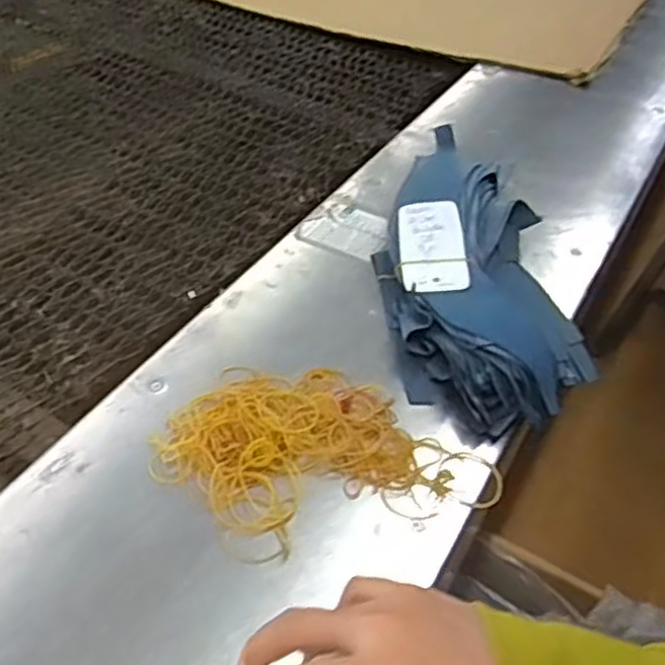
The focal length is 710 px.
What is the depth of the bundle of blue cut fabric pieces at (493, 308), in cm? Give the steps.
Endpoints: (435, 128), (543, 423)
Real size ≈ 27.0 cm
Size in the image = √((543 − 435)² + (423 − 128)²) = 314 px
Distance from the camera = focal length × real size ÷ size in the image = 710 × 27.0 ÷ 314 = 61.1 cm
